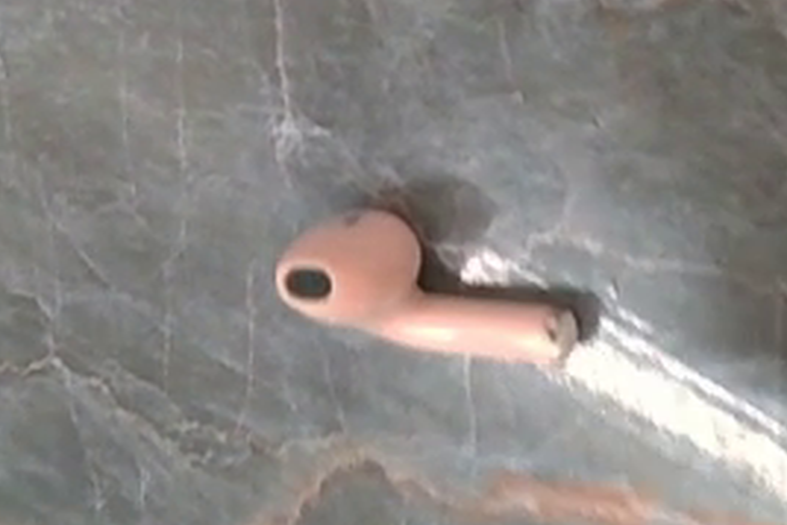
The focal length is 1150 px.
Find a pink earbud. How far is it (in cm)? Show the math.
Location: (347, 271)
Opposite edges: (288, 248), (576, 329)
Apparent size = sqrt((576 - 288)^2 + (329 - 248)^2) = 299 px
Real size ≈ 3.2 cm
Distance from the camera = focal length * real size / apparent size = 1150 * 3.2 / 299 = 12.3 cm
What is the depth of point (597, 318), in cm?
12.2
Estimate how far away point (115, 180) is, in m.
0.155
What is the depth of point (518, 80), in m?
0.119
